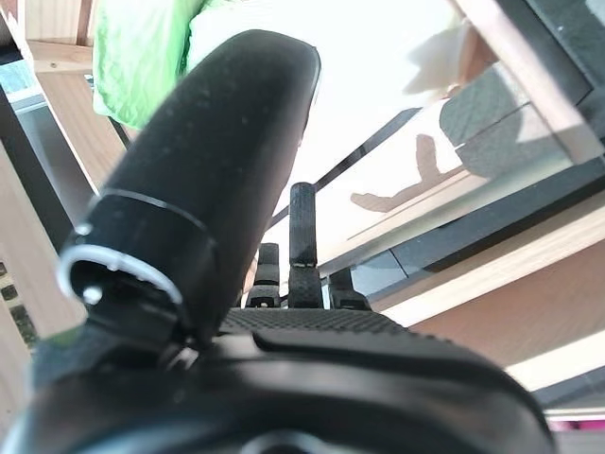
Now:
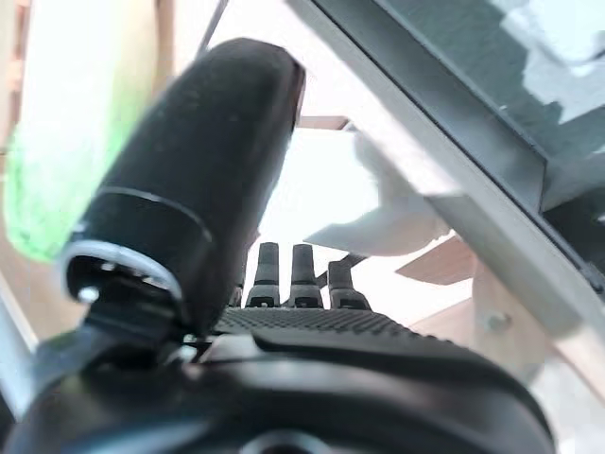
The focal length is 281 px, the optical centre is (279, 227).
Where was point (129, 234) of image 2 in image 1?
on the gripper
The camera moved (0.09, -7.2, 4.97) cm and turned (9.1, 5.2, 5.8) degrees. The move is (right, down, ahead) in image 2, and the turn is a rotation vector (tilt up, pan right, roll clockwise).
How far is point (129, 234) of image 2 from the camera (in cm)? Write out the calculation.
Match in image 1: it moves with the camera, so can't triangulate
Depth ≈ 5.0 cm
